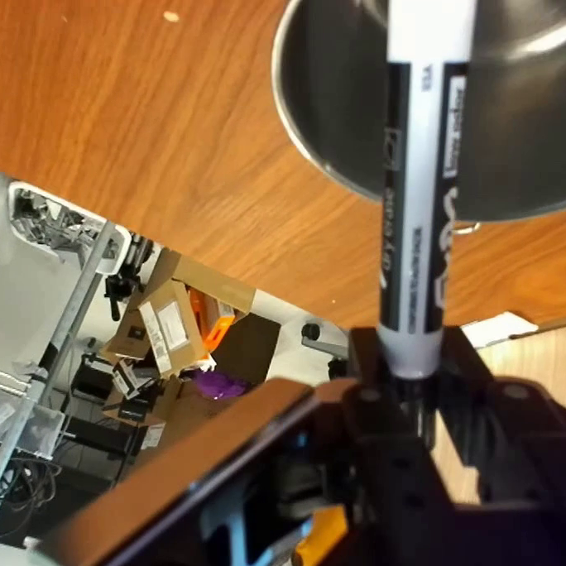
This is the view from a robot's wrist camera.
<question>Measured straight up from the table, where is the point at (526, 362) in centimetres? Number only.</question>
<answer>1.8</answer>
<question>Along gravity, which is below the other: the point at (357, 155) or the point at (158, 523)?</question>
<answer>point at (357, 155)</answer>
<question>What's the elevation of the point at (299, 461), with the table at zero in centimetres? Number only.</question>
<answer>15.7</answer>
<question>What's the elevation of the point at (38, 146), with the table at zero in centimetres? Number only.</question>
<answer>0.0</answer>
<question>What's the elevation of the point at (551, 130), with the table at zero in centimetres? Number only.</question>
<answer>4.0</answer>
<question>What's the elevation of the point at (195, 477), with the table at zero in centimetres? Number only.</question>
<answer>16.7</answer>
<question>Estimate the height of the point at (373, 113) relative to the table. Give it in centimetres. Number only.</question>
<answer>3.7</answer>
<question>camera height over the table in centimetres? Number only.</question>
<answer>17.9</answer>
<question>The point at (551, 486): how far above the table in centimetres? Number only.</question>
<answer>15.6</answer>
